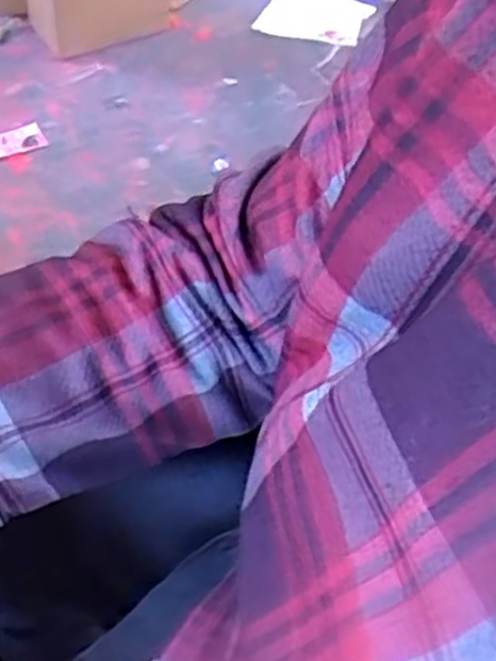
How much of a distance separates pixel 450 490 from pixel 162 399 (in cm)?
17.9

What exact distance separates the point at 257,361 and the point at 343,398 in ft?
0.409

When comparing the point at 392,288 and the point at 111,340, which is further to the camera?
the point at 111,340

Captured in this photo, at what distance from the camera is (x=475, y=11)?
0.227 m

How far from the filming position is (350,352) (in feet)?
1.007

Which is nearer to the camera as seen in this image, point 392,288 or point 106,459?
point 392,288

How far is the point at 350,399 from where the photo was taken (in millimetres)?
262

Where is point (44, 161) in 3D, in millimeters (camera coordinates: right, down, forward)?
(-322, -267, 1250)

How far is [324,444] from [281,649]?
69 mm

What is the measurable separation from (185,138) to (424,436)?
113.0cm

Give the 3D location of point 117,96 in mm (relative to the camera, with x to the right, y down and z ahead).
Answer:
(-225, -404, 1371)

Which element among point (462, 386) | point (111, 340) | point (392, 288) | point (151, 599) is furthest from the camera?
point (151, 599)

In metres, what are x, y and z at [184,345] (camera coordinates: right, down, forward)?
(-0.029, 0.007, 0.372)

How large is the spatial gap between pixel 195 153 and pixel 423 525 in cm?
111.7

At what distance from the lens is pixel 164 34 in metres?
1.520

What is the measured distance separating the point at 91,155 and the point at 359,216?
41.61 inches

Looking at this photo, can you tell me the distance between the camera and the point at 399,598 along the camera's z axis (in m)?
0.239

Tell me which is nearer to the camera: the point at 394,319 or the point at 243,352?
the point at 394,319

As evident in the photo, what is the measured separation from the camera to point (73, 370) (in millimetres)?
352

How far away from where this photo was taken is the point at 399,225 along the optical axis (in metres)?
0.259

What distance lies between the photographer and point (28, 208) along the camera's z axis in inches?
45.66

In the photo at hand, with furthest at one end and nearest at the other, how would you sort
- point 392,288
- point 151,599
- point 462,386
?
point 151,599
point 392,288
point 462,386

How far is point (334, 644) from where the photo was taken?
25.3 centimetres
